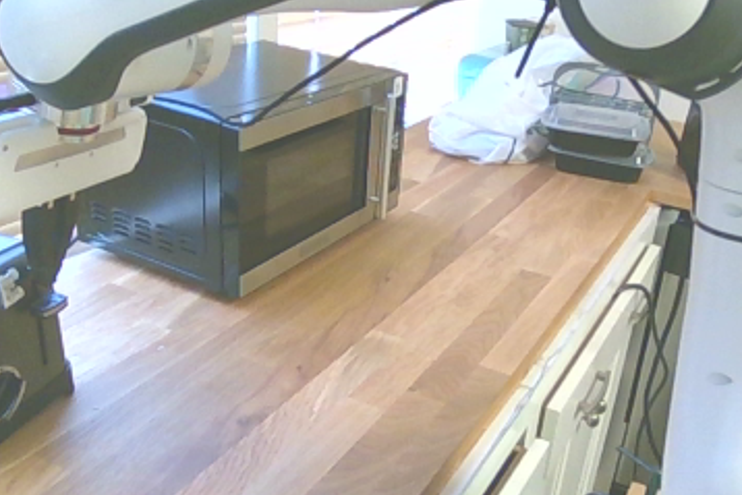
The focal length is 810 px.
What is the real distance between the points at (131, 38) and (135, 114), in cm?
25.9
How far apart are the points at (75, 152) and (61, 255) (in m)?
0.111
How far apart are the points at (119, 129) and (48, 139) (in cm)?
9.5
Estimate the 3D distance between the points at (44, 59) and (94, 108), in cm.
15.2
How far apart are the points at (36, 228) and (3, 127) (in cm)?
12.3
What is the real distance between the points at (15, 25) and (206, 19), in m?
0.130
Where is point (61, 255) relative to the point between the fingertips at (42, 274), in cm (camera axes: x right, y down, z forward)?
2.0, -1.8, -0.4
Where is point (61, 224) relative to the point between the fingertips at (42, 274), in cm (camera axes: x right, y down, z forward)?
2.8, -4.6, -2.2
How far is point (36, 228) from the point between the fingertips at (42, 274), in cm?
6.3
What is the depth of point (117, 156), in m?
0.770
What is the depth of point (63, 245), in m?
0.760
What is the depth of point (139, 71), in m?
0.563
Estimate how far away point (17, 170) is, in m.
0.651
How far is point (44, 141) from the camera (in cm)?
66.8
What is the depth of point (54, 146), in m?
0.685
